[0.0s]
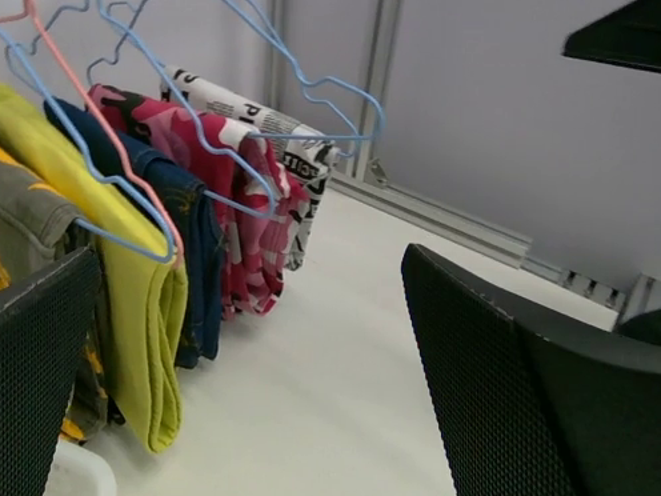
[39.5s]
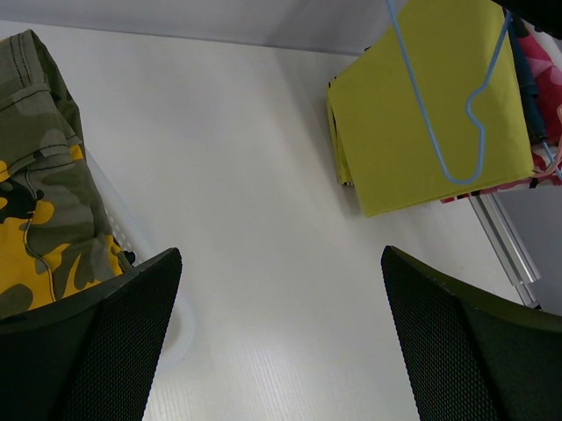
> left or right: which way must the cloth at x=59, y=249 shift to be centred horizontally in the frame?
right
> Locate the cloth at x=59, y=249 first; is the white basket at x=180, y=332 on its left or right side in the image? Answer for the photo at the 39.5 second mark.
right
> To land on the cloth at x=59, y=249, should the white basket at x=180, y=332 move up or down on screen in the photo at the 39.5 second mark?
up
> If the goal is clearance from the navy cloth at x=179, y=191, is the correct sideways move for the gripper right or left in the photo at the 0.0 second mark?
right
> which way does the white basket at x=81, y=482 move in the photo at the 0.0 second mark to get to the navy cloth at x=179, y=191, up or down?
up
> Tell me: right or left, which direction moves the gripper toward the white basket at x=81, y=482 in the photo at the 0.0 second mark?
left
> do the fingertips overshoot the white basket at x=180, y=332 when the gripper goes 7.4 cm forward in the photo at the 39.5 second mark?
yes
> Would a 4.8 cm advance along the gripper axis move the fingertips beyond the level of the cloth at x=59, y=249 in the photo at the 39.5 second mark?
no
